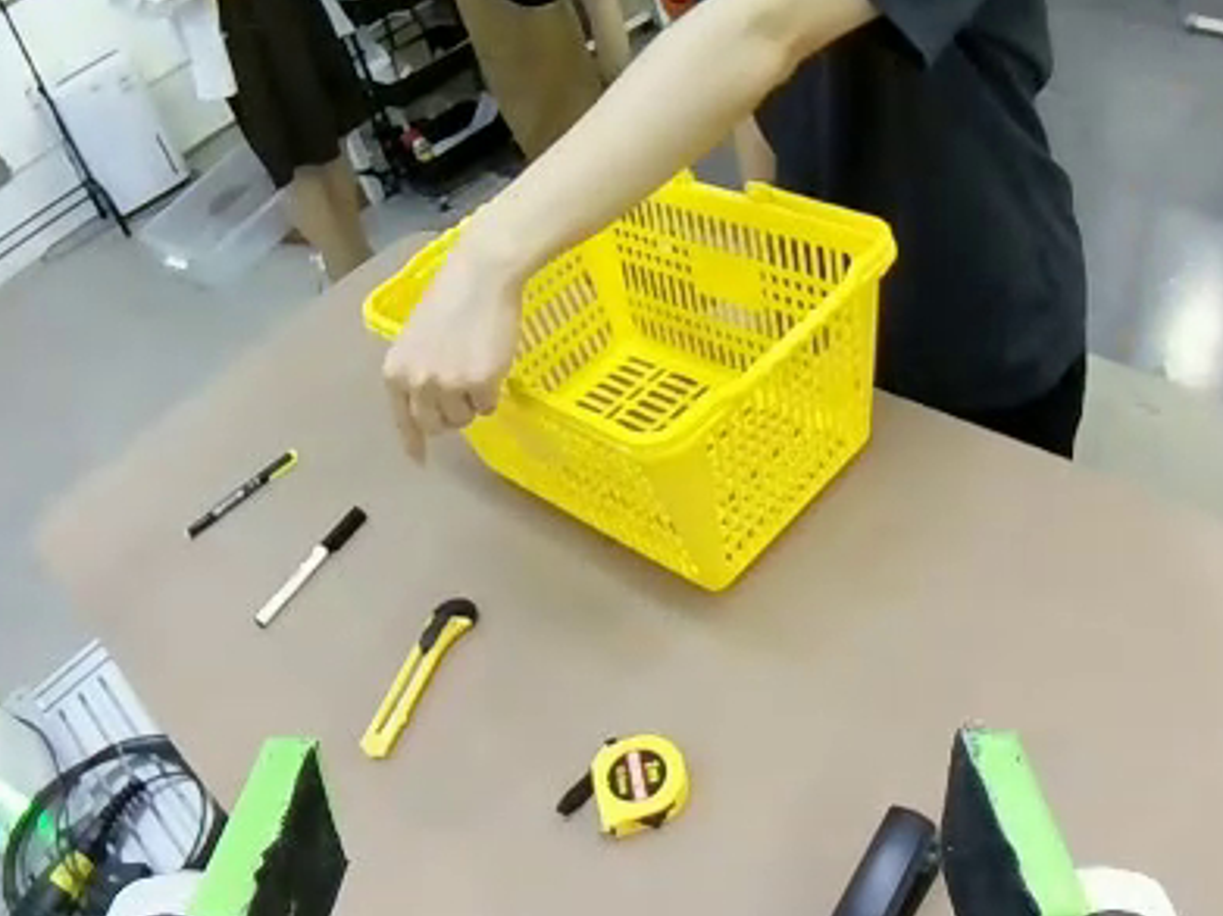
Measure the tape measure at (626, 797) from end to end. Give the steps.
Real size ≈ 7.1 cm
Edges: (601, 830), (671, 742)
Size in pixels = sqrt((671 - 601)^2 + (830 - 742)^2) = 112 px
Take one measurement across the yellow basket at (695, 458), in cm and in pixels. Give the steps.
Real size ≈ 28.1 cm
Edges: (610, 536), (781, 195)
Size in pixels = sqrt((781 - 610)^2 + (536 - 195)^2) = 381 px
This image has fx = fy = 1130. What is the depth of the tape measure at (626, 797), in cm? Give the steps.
Distance = focal length * real size / size in pixels = 1130 * 7.1 / 112 = 71.6 cm
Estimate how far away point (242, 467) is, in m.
1.086
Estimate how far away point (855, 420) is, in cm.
82.6
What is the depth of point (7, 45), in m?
3.820
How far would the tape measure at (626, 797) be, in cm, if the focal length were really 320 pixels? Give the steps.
Distance = focal length * real size / size in pixels = 320 * 7.1 / 112 = 20.3 cm
